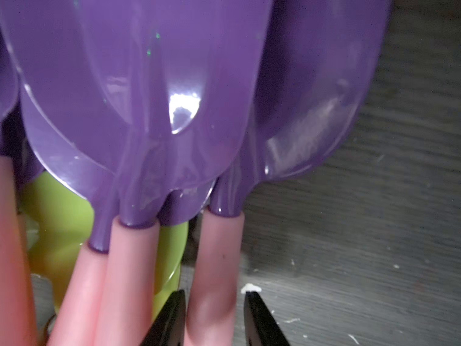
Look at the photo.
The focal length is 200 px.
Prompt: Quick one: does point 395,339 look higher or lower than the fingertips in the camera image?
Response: lower

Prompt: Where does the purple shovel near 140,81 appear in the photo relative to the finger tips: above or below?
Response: above

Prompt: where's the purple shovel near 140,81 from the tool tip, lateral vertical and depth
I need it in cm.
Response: 2.3 cm left / 8.6 cm up / 0.3 cm forward

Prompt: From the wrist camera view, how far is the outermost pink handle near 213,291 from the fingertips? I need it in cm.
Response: 1.9 cm

